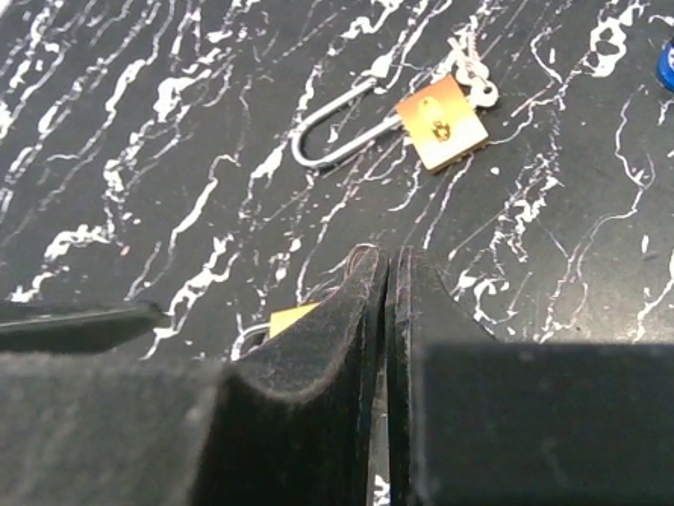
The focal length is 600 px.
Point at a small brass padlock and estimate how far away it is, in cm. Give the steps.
Location: (444, 128)
Edge pixels: (412, 140), (471, 106)
Size in the image = √((471 - 412)² + (140 - 106)²) = 68 px
True size ≈ 4.5 cm
Distance from the camera = focal length · true size / size in the image = 600 · 4.5 / 68 = 39.7 cm
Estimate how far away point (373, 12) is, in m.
0.46
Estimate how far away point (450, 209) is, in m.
0.39
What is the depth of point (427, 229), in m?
0.39
